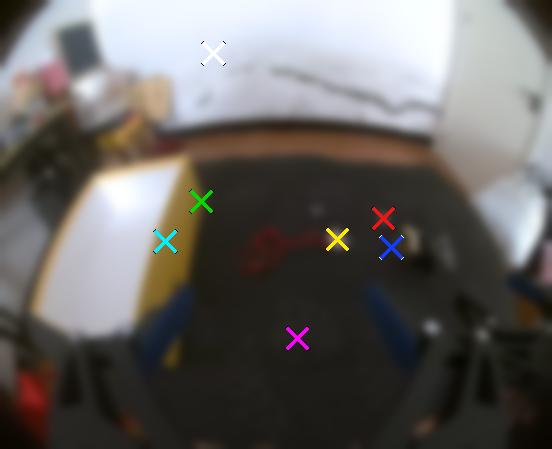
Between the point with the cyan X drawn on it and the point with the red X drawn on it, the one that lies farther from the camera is the point with the red X drawn on it.
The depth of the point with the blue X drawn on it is 32.0cm.
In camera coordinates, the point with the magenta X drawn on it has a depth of 23.6cm.
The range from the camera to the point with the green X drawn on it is 38.9cm.
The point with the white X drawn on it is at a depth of 105.4cm.
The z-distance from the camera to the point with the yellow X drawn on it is 32.5cm.
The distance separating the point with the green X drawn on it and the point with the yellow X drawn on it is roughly 25.9cm.
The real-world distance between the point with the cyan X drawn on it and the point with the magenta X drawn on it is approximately 20.0cm.
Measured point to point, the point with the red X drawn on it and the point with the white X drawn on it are 149.5cm apart.
